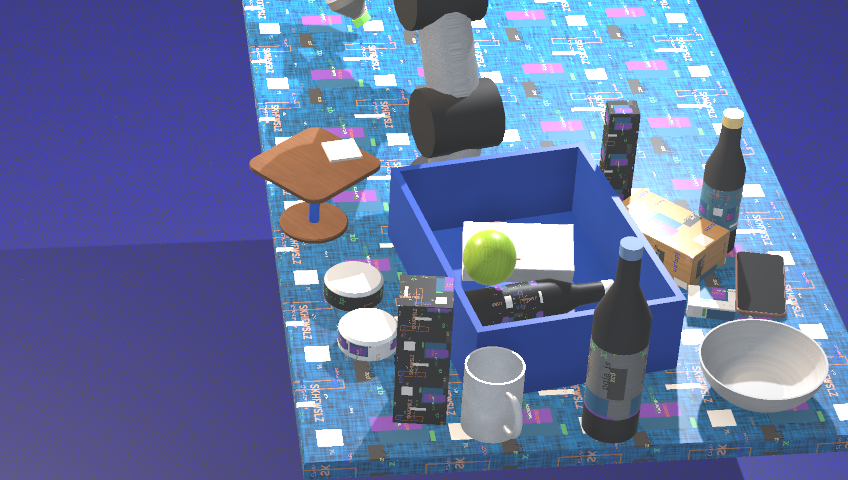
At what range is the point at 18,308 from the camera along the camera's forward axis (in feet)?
13.732

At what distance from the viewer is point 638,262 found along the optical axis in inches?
111.35

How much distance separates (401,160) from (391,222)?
0.219m

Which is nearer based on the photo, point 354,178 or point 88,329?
point 354,178

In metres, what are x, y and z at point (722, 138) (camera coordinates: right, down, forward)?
(0.432, -0.147, 3.233)

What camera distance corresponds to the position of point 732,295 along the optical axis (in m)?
3.213

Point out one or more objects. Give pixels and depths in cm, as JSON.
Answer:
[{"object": "bottle", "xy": [618, 352], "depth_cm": 287.9}]

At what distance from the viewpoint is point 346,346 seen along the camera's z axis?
3079 mm

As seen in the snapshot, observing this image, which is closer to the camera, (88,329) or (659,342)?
(659,342)

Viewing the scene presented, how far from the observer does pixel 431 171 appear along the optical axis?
10.740 feet

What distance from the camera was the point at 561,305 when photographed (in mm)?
3142

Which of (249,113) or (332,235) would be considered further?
(249,113)

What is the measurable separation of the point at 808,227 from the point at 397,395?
178.2 cm

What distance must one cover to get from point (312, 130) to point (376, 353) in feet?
1.428

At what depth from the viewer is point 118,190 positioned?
451.5 centimetres

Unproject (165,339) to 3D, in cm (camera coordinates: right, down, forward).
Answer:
(-47.8, 18.4, 413.0)

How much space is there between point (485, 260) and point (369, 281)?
0.193 metres

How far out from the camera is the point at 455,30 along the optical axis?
3.297m
